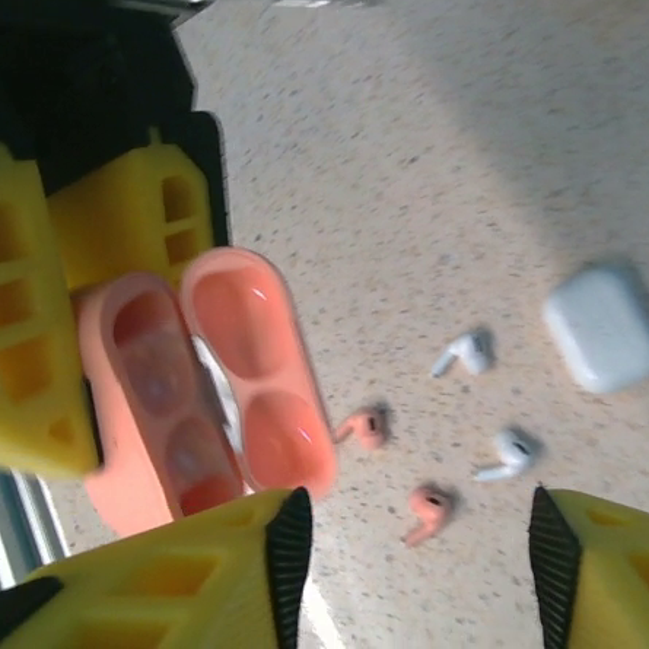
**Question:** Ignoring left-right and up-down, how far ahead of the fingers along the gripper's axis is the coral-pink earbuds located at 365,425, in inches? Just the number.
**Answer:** 6.7

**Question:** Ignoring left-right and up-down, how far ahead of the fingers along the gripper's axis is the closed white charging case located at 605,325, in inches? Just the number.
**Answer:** 6.8

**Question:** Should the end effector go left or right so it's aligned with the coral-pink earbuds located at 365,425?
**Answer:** left

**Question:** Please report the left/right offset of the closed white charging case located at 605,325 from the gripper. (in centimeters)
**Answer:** right: 9.2

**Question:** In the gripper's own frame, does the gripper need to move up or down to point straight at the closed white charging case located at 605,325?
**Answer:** down

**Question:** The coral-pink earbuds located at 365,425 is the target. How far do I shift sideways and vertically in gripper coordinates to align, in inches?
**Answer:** left: 1.0, then down: 4.6

